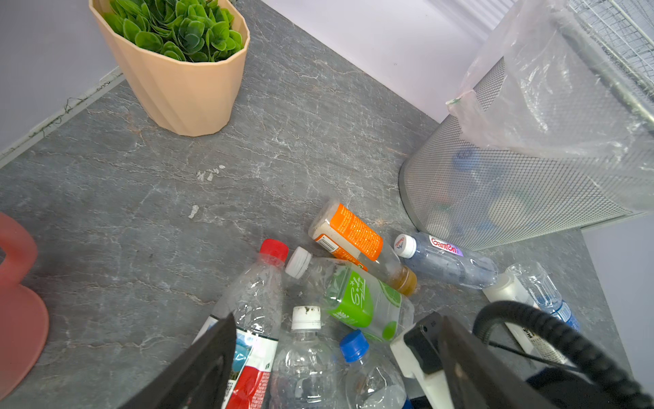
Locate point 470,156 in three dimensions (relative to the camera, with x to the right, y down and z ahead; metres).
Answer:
(0.187, -0.056, 0.308)

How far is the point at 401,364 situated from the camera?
195 millimetres

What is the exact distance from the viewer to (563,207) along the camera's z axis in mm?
263

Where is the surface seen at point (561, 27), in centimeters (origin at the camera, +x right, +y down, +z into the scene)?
(21.1, -14.9, 21.1)

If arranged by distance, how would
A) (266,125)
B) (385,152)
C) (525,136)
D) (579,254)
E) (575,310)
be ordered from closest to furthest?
1. (525,136)
2. (266,125)
3. (385,152)
4. (575,310)
5. (579,254)

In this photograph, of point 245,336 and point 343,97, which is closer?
point 245,336

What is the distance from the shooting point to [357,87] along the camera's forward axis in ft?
1.75

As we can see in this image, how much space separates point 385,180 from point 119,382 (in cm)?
41.6

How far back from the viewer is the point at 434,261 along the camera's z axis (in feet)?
1.14

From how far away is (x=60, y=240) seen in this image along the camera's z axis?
22.2 cm

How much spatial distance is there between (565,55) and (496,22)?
356 millimetres

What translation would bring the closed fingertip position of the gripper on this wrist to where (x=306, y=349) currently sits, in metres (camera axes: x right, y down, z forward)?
(-0.024, 0.089, 0.139)

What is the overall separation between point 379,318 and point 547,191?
23.2 centimetres

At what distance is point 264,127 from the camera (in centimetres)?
37.5

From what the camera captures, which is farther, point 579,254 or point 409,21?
point 579,254

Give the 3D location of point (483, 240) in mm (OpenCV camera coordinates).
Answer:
(237, 57, 360)

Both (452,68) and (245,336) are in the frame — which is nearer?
(245,336)

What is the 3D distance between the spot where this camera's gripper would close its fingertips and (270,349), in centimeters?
16.2

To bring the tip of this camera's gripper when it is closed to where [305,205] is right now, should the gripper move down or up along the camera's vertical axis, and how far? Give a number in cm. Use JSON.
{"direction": "up", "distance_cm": 4.6}

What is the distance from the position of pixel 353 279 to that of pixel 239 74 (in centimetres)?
26.4

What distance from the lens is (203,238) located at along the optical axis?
0.894ft

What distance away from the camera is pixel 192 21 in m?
0.24

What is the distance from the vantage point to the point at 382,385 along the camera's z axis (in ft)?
0.76

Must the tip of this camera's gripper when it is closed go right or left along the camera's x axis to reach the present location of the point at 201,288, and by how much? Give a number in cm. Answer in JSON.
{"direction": "left", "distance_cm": 14.1}

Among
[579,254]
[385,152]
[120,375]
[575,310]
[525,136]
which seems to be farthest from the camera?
[579,254]

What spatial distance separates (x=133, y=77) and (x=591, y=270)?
104.4 centimetres

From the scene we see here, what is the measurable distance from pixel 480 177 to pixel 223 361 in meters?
0.33
